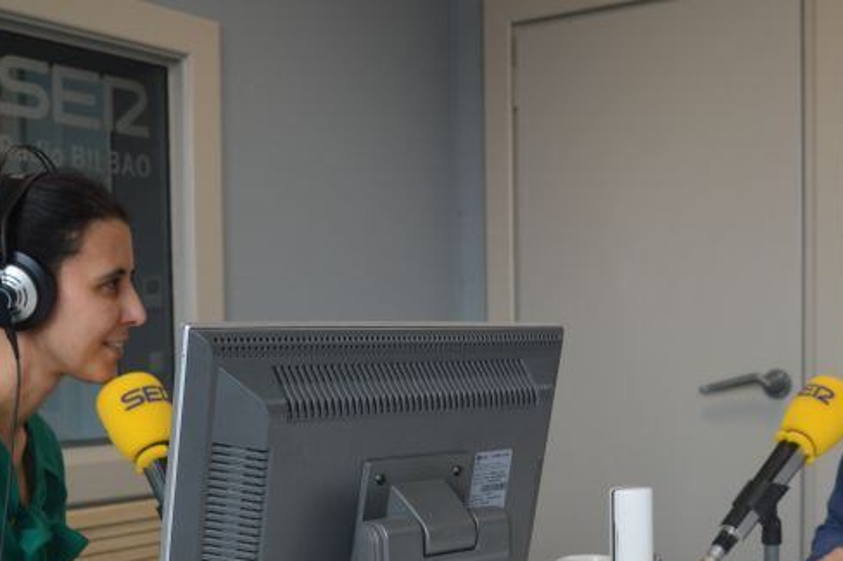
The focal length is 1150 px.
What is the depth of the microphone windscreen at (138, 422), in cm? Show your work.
Edge pixels: (136, 370), (136, 471)
True size ~ 10.7 cm
Apparent size = 471 - 370 = 101 px
Distance = focal length * true size / apparent size = 1150 * 10.7 / 101 = 121.8 cm
